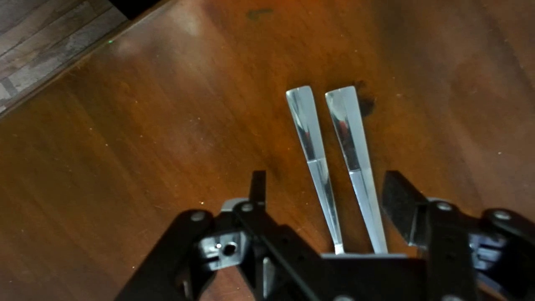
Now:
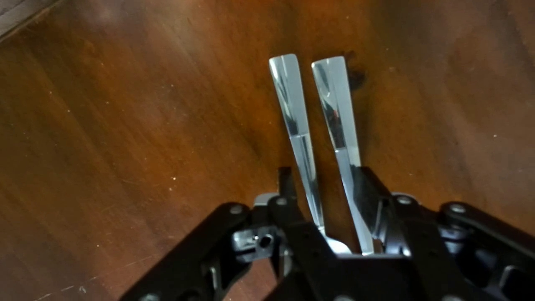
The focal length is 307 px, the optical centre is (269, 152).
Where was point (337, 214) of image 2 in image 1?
[354, 231]
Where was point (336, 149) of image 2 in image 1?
[350, 171]
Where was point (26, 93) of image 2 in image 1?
[69, 130]
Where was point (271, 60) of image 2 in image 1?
[287, 92]
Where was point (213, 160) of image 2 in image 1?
[237, 185]
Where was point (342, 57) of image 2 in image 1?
[352, 87]
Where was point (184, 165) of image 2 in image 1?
[211, 190]
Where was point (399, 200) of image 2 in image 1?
on the gripper
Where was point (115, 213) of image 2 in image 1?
[148, 236]
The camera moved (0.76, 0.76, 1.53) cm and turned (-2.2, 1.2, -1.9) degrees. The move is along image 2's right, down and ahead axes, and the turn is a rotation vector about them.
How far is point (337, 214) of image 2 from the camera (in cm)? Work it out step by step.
Same point in image 1: (354, 231)
Lens distortion: small
With the camera's turn undone = (354, 231) rotated by (2.2, -1.2, 1.9) degrees = (344, 221)
Shift in x = 344 - 337 = 7 px, too small to triangulate
Estimated depth ~ 18.2 cm
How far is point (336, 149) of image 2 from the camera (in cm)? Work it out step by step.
Same point in image 1: (350, 171)
Lens distortion: small
With the camera's turn undone = (350, 171) rotated by (2.2, -1.2, 1.9) degrees = (343, 162)
Shift in y = 162 - 149 = 13 px
Pixels from centre = 162 - 152 = 10 px
Depth = (focal length * move down - pixels from centre * move ahead) / shift = (307 * 0.76 - 10 * 1.53) / 13 = (233.32 - 15.3) / 13 = 218.02 / 13 = 16.8 cm
